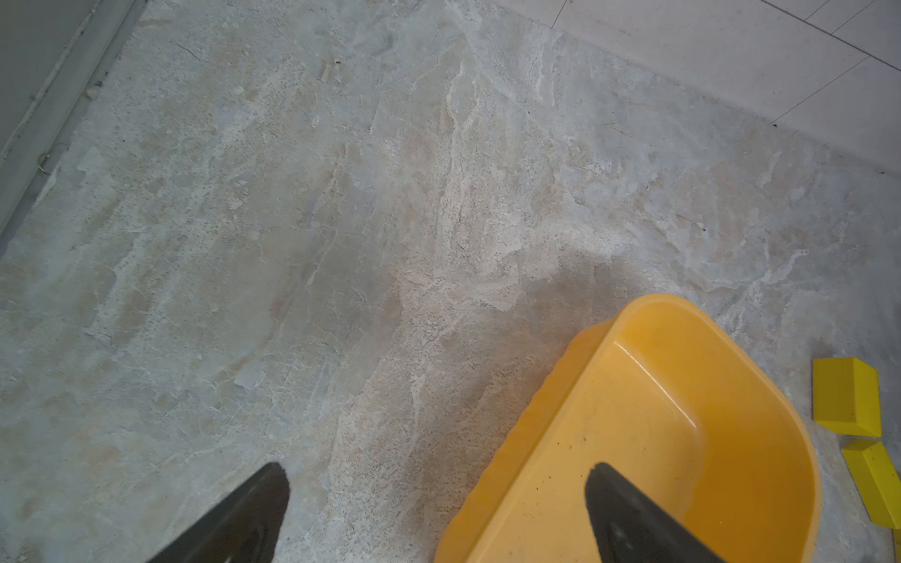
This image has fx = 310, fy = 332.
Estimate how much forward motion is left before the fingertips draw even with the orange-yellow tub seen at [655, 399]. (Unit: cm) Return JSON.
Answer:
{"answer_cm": 12.4}
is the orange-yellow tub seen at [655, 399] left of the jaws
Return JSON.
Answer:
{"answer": false}
